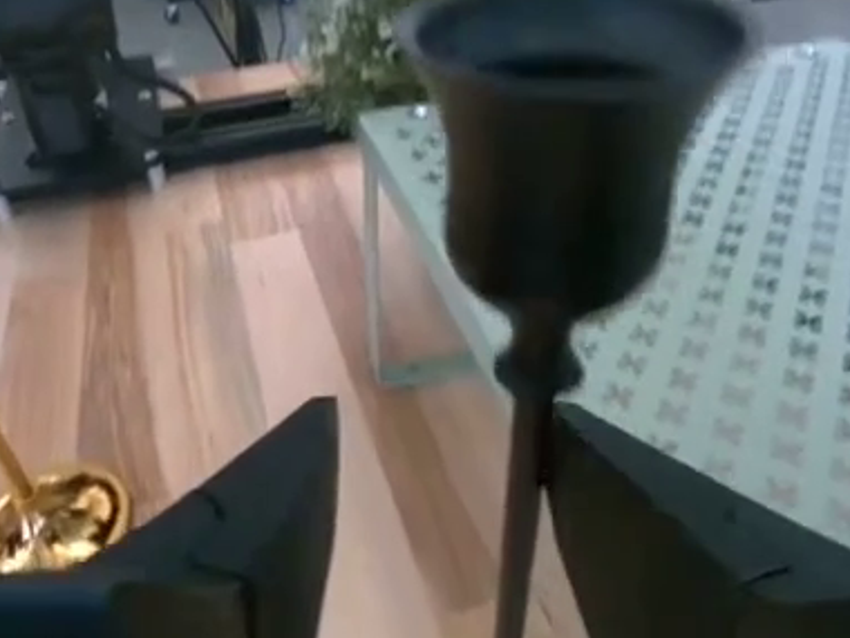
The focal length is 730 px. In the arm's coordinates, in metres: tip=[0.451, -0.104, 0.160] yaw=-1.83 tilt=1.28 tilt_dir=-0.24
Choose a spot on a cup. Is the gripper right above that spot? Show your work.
Cup: at (573, 113)
Where the gripper would land: (443, 429)
Offset right in the picture ≈ 0.011 m
Offset up in the picture ≈ -0.010 m (measured parallel to the ground, though from here the point appears above the landing spot)
Picture right, in the arm's axes = (cos(yaw), sin(yaw)) = (cos(-1.83), sin(-1.83)) = (-0.256, -0.967)
Picture up, in the arm's axes = (-sin(yaw), cos(yaw)) = (0.967, -0.256)
Move = offset right * picture right + offset up * picture up = 0.011 * (-0.256, -0.967) + (-0.010) * (0.967, -0.256) = (-0.012, -0.008) m
Target = tip + move = (0.451, -0.104) + (-0.012, -0.008) = (0.439, -0.112) m
Length of the move = sqrt((-0.012)^2 + (-0.008)^2) = 0.014 m
Lined up (within 0.02 m)? 0.014 < 0.02, so yes
